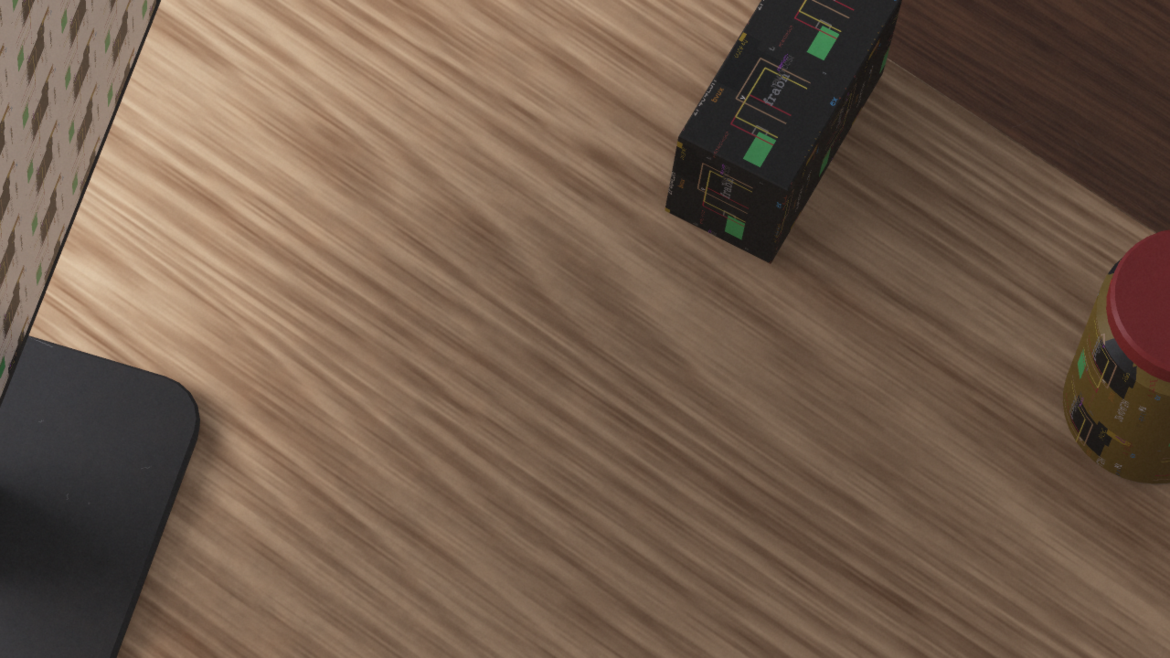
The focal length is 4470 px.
Check whether the distance from the camera to the point at (728, 75) is below 4 meters.
Yep
How far is the box located at (778, 117) from me, looking through this camera?
2.25 meters
Quick one: depth of the point at (146, 89)?
2.33 meters
How much distance separates the camera from the point at (84, 378)?
2.24 meters
Of the point at (904, 22) and the point at (768, 159), is the latter farther from the camera?
Nope
Range to the point at (5, 521)?
2.20 meters
